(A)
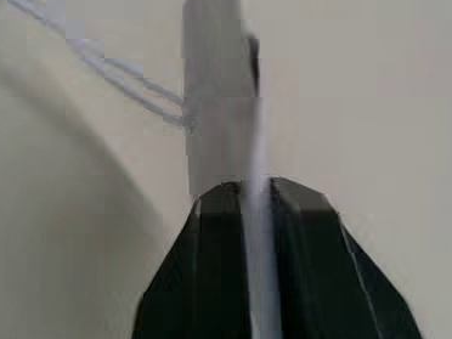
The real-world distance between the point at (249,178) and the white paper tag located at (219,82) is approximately 1.3 inches.
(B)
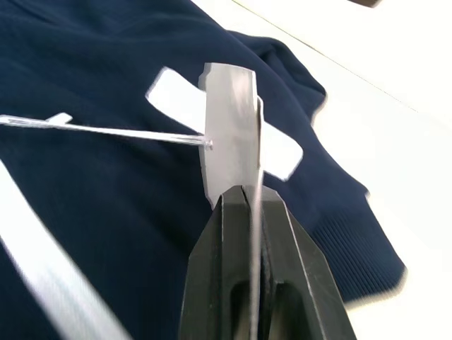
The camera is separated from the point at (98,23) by 6.9 inches.
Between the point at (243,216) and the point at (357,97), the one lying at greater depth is the point at (357,97).
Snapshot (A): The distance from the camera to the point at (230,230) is 2.8 inches.
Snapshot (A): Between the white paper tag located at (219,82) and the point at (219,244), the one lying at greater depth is the white paper tag located at (219,82).
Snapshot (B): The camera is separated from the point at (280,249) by 2.5 inches.
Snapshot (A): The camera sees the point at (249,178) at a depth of 3.6 inches.
